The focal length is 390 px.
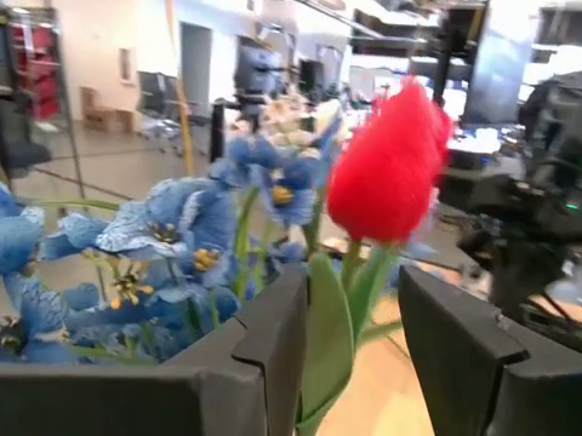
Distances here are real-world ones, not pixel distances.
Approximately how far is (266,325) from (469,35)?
123.6cm

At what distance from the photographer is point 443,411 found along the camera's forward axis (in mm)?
77

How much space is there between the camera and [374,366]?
18.89 inches

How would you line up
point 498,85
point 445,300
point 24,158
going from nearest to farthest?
point 445,300, point 498,85, point 24,158

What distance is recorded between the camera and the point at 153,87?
532.3 centimetres

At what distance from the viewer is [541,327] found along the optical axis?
0.590 meters

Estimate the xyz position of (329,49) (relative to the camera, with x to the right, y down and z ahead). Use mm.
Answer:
(485, -2118, 4907)

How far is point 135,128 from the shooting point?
543.9 cm

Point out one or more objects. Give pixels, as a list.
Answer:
- red bud (386,164)

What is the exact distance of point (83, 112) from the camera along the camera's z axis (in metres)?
5.338

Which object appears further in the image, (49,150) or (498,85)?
(49,150)

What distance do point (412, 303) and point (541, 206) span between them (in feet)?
1.136

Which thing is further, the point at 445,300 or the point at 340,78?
the point at 340,78

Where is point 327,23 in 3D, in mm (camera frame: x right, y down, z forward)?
(461, -2394, 4818)

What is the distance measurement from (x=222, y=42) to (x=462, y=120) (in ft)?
14.038

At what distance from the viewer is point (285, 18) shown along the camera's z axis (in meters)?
4.827

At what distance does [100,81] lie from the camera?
525.5 centimetres

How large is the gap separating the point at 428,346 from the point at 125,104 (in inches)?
233.02
